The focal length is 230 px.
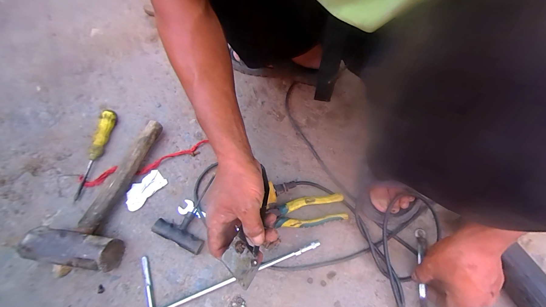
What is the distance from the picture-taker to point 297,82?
1.958ft

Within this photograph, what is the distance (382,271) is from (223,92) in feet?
1.259

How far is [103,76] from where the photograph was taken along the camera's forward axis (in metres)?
0.613

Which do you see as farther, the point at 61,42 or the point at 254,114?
the point at 61,42

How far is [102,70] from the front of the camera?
0.619m

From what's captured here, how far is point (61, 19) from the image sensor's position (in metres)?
0.738

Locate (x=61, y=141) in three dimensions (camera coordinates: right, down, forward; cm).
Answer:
(-47.3, -2.6, 51.6)

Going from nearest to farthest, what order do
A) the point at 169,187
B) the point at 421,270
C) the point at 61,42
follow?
the point at 421,270, the point at 169,187, the point at 61,42

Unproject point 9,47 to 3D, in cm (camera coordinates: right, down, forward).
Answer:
(-74.1, -29.8, 64.9)

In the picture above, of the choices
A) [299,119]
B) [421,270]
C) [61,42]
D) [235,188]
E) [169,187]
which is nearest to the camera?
[235,188]

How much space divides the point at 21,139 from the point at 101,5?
0.542 m

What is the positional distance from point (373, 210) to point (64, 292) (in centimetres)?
55.0

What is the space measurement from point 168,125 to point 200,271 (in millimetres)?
321

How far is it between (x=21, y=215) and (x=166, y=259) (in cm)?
30.7

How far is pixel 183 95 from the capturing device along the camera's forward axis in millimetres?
577

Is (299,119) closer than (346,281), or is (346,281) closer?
(346,281)

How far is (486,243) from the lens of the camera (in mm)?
294

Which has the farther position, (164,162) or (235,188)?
(164,162)

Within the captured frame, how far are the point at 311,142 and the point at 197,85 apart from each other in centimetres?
28.9

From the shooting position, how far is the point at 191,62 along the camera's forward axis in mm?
296

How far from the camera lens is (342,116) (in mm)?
540

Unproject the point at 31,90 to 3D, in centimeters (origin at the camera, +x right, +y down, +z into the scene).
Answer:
(-59.8, -15.7, 57.3)

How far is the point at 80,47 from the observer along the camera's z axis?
2.174ft
